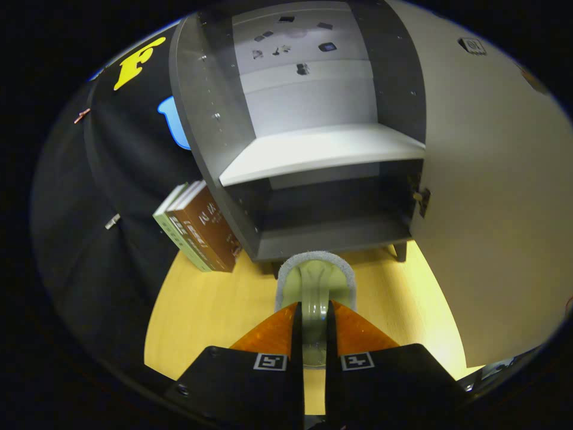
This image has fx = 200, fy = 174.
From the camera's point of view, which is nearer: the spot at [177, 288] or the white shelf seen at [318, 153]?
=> white shelf seen at [318, 153]
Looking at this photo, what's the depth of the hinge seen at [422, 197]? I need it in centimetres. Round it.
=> 27
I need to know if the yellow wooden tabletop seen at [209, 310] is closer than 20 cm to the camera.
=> no
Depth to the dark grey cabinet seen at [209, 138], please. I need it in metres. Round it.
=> 0.28
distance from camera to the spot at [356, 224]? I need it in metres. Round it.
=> 0.41
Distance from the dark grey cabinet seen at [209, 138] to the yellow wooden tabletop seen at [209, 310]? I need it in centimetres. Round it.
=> 46
